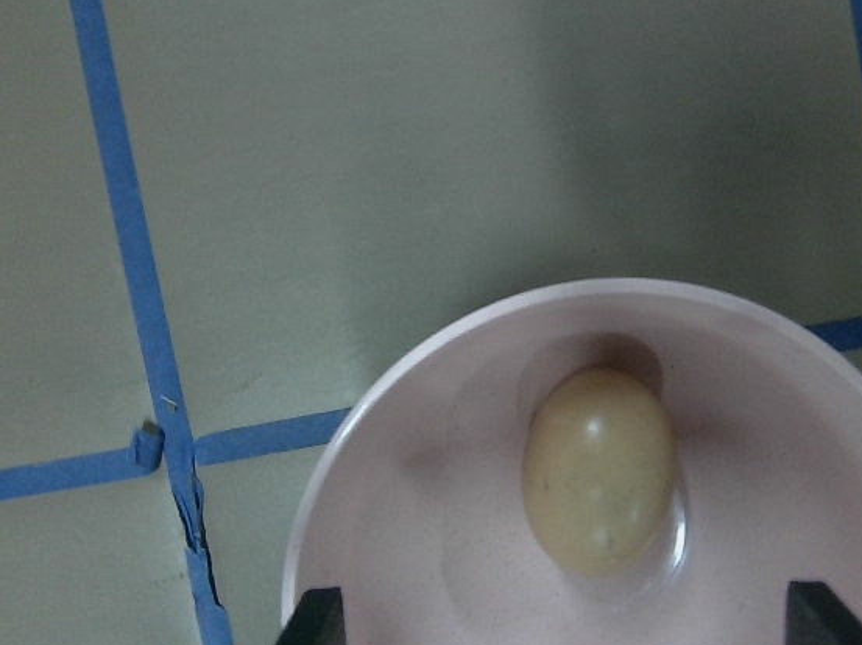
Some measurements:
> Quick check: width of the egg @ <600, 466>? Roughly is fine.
I'd estimate 4 centimetres.
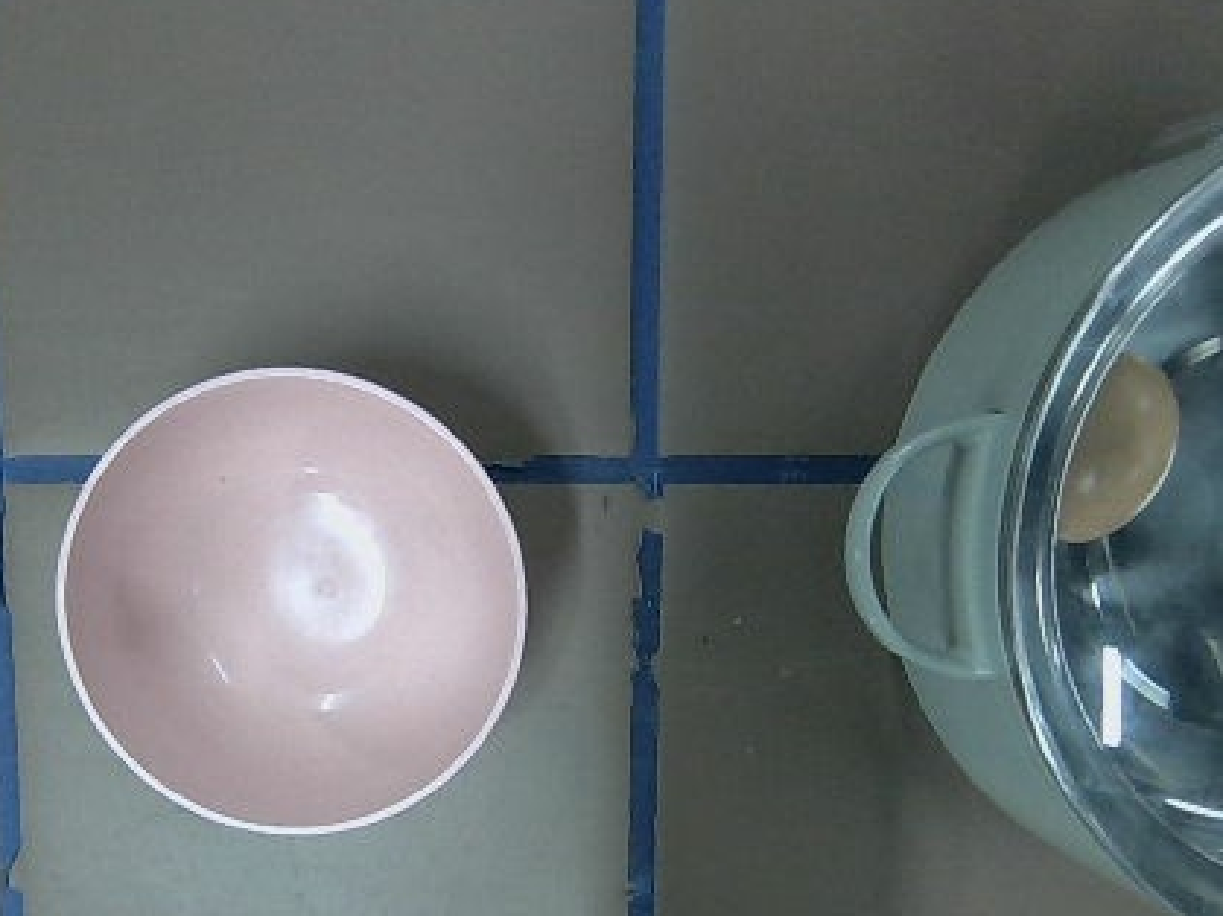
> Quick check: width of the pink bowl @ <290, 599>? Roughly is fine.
I'd estimate 15 centimetres.
